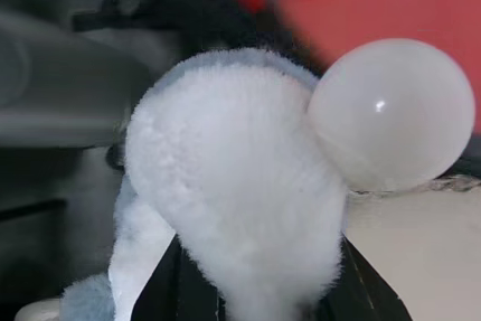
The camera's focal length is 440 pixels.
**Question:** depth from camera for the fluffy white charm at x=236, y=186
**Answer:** 2.6in

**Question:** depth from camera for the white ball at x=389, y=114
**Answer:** 2.5in

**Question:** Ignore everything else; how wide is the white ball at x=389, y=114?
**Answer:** 0.9in

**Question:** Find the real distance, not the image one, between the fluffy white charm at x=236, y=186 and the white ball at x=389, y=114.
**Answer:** 1.0in

